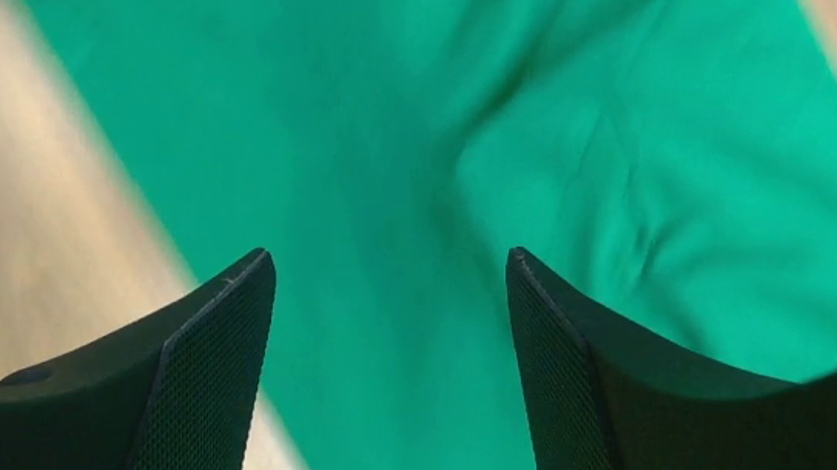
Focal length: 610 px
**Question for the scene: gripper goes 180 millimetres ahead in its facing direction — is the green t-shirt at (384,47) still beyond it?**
no

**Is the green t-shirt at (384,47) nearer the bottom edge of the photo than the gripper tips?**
no

